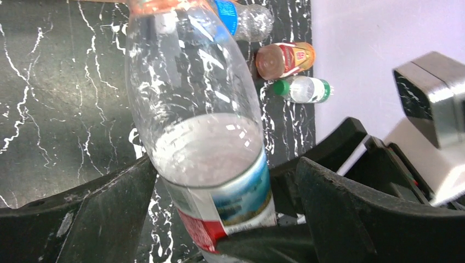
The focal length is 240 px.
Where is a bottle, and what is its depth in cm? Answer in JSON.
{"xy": [284, 58], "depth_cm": 44.4}
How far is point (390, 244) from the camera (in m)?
0.06
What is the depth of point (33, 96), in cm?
23.6
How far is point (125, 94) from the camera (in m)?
0.30
